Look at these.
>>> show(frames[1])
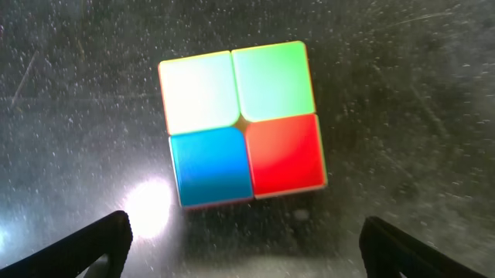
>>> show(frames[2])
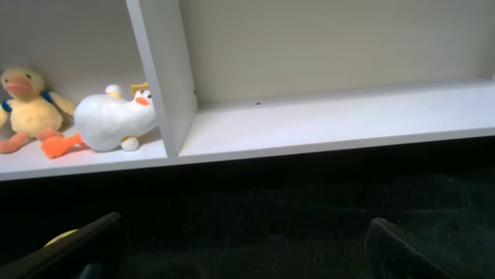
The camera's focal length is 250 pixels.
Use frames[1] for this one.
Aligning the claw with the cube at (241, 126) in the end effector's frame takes 0 centimeters to the left and 4 centimeters up.
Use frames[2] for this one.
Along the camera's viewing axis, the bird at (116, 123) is 32 centimeters out.
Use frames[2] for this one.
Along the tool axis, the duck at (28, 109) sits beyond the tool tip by 28 centimeters.
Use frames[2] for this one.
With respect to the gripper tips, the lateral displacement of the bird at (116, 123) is 17 centimeters to the left.
